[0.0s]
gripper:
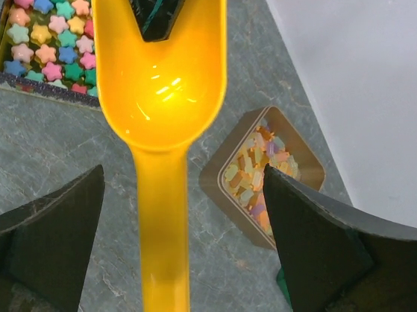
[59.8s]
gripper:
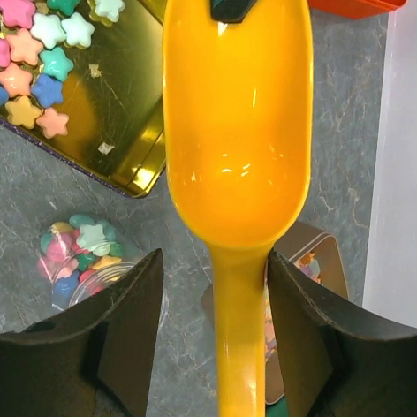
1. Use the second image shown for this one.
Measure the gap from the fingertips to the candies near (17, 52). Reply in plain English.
I'd put it at 0.216 metres.
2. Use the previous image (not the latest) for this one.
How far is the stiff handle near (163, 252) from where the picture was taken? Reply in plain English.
Maybe 0.130 metres.
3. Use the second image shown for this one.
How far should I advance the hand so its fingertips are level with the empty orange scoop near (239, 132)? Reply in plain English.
0.041 metres.
